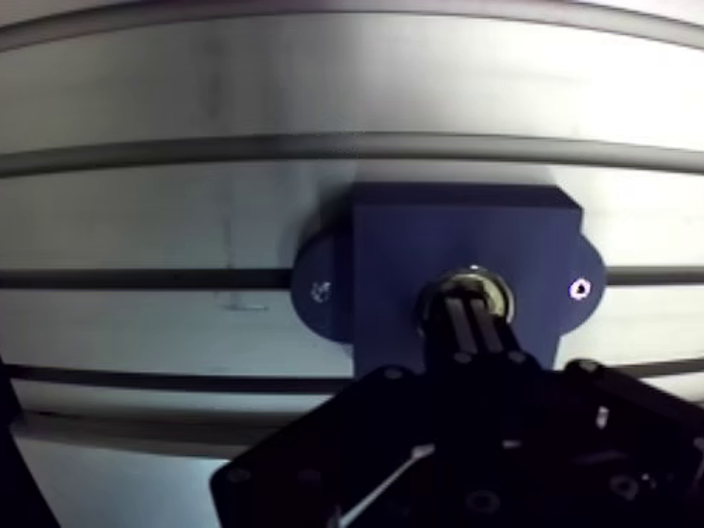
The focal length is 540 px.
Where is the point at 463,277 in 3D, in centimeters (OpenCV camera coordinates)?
(3.6, 0.4, 17.1)

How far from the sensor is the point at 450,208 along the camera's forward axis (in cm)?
16.4

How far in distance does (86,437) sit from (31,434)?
0.032 m

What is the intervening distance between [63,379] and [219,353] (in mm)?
84

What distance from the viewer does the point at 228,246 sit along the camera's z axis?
0.194 meters

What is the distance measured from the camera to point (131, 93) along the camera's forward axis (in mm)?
169

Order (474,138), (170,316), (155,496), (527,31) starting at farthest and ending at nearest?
(155,496)
(170,316)
(474,138)
(527,31)

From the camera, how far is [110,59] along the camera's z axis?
16.3 cm

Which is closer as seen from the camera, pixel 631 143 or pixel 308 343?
pixel 631 143

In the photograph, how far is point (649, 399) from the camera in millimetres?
112

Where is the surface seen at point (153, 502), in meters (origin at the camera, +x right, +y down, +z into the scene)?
(-0.100, 0.119, 0.238)

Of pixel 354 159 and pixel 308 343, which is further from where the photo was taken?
pixel 308 343

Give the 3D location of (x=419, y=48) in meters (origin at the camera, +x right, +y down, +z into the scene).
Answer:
(0.022, -0.070, 0.164)

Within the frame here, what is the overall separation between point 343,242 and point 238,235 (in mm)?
39

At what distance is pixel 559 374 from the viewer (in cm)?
12.9

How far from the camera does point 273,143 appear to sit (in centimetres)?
18.4

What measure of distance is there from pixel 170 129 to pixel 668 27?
7.31 inches

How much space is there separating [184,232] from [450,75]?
0.357ft

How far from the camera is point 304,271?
188mm

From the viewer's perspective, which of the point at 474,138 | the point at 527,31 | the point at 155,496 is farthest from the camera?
the point at 155,496

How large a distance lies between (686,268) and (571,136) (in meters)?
0.089

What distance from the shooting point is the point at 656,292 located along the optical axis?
204 mm

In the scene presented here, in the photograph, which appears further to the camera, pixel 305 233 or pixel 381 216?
pixel 305 233
